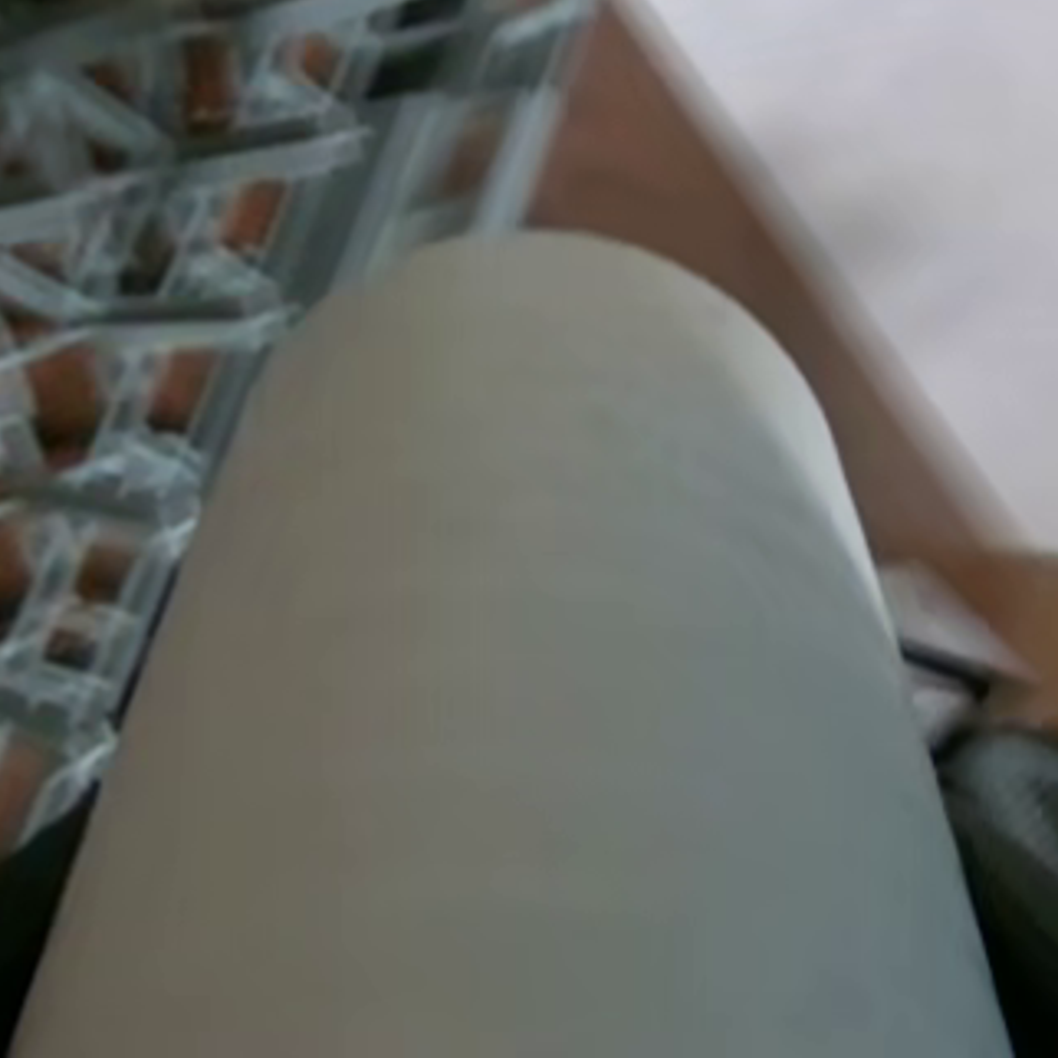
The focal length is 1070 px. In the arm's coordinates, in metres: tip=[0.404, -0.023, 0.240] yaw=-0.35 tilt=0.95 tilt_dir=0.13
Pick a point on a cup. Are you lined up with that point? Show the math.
Cup: at (517, 632)
Where the gripper would land if lowered straight down: (513, 845)
Error right in the image ≈ -0.015 m
Error up in the image ≈ 0.023 m
Image right, in the arm's axes = (cos(yaw), sin(yaw)) = (cos(-0.35), sin(-0.35)) = (0.939, -0.343)
Image up, in the arm's axes = (-sin(yaw), cos(yaw)) = (0.343, 0.939)
Move = error right × image right + error up × image up = -0.015 × (0.939, -0.343) + 0.023 × (0.343, 0.939) = (-0.006, 0.027) m
Target = tip + move = (0.404, -0.023) + (-0.006, 0.027) = (0.398, 0.004) m
Distance to move = √((-0.006)² + 0.027²) = 0.028 m
Lined up (within 0.02 m)? 0.028 ≥ 0.02, so no
